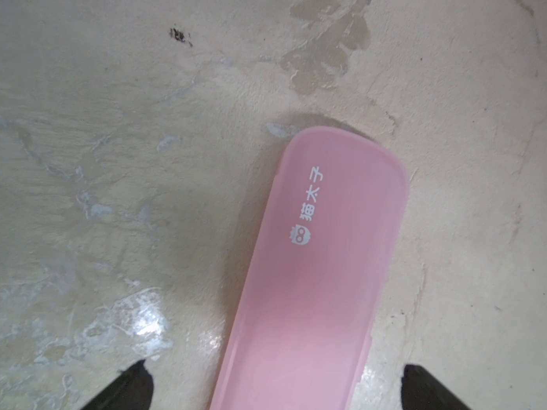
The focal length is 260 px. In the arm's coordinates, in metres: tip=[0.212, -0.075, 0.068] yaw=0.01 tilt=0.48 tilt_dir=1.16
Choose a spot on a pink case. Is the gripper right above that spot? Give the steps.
Pink case: pixel (300, 339)
Where the gripper would land: (265, 333)
Offset right in the picture ≈ 0.018 m
Offset up in the picture ≈ -0.004 m
Picture right, in the arm's axes = (cos(yaw), sin(yaw)) = (cos(0.01), sin(0.01)) = (1.000, 0.010)
Picture up, in the arm's axes = (-sin(yaw), cos(yaw)) = (-0.010, 1.000)
Move = offset right × picture right + offset up × picture up = 0.018 × (1.000, 0.010) + (-0.004) × (-0.010, 1.000) = (0.018, -0.004) m
Target = tip + move = (0.212, -0.075) + (0.018, -0.004) = (0.230, -0.079) m
Distance to move = √(0.018² + (-0.004)²) = 0.018 m
Lined up (within 0.02 m)? 0.018 < 0.02, so yes
